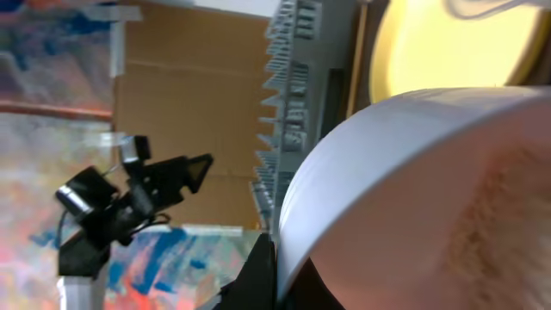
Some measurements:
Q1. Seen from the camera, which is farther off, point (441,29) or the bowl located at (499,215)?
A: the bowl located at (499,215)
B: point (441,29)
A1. B

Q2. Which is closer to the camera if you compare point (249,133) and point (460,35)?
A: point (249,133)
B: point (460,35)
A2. B

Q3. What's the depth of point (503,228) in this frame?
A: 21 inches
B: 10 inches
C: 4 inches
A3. C

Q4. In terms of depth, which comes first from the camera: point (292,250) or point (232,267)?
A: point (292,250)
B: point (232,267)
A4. A

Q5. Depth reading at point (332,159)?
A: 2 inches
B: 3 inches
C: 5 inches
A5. B

